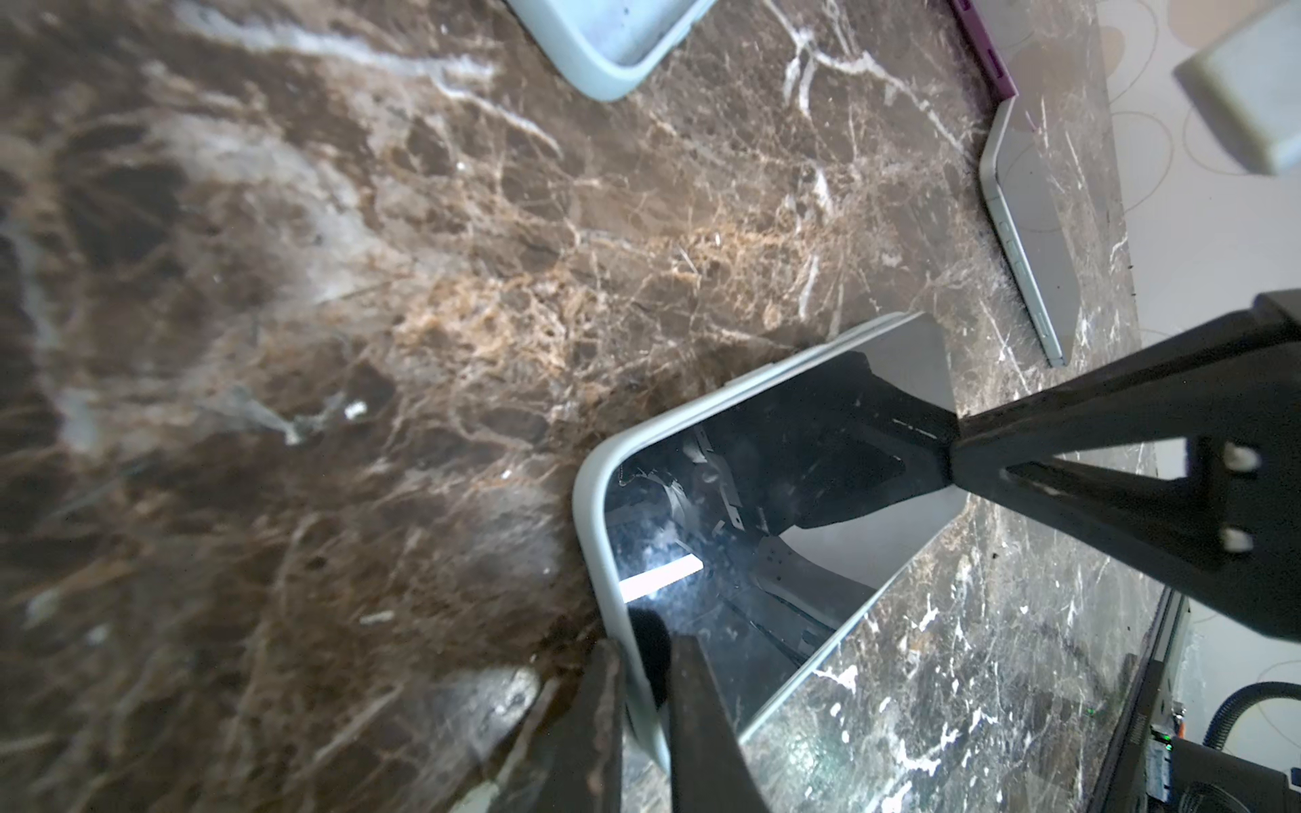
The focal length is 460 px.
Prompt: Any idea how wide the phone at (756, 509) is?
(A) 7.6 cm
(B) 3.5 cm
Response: A

